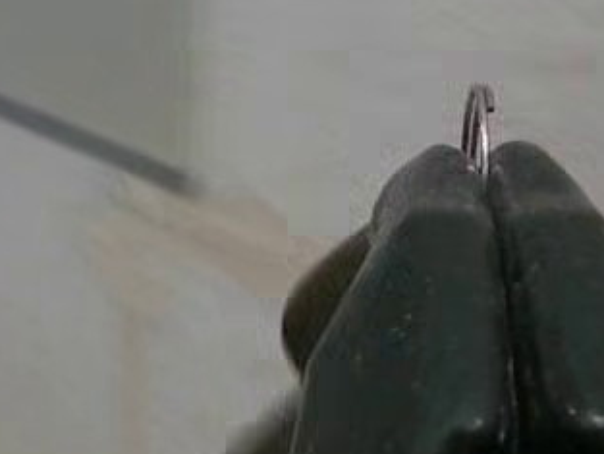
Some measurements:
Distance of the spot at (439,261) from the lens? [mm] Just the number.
67
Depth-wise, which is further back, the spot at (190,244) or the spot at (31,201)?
spot at (31,201)
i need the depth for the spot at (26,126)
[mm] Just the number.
344
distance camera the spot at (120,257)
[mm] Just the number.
336
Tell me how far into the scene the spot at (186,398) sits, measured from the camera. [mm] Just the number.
341
